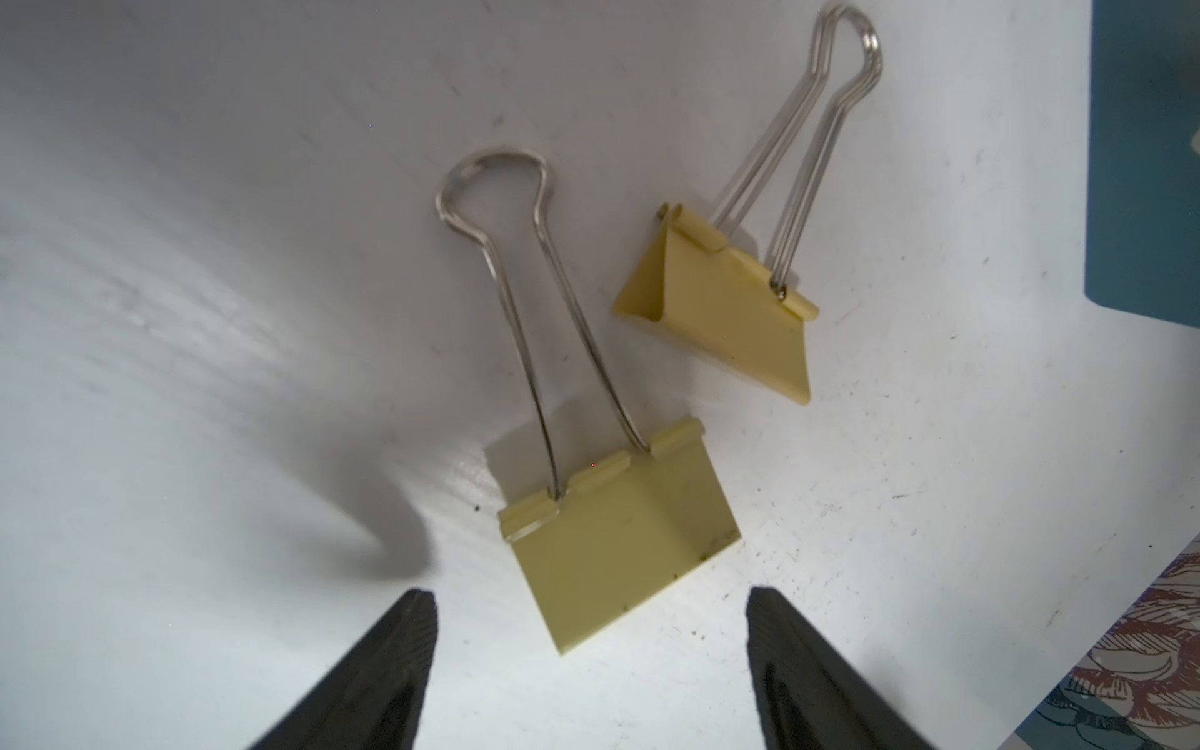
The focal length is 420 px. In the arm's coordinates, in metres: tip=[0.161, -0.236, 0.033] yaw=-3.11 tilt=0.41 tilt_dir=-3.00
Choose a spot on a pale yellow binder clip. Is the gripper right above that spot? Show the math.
Pale yellow binder clip: pixel (623, 539)
Spot straight below the gripper: (592, 604)
Offset right in the image ≈ 0.009 m
Offset up in the image ≈ 0.012 m
Image right, in the arm's axes = (cos(yaw), sin(yaw)) = (cos(-3.11), sin(-3.11)) = (-1.000, -0.032)
Image up, in the arm's axes = (-sin(yaw), cos(yaw)) = (0.032, -1.000)
Move = offset right · image right + offset up · image up = 0.009 · (-1.000, -0.032) + 0.012 · (0.032, -1.000) = (-0.009, -0.012) m
New position = tip + move = (0.161, -0.236) + (-0.009, -0.012) = (0.152, -0.248) m
Distance to move = √((-0.009)² + (-0.012)²) = 0.015 m
Lined up (within 0.02 m)? 0.015 < 0.02, so yes
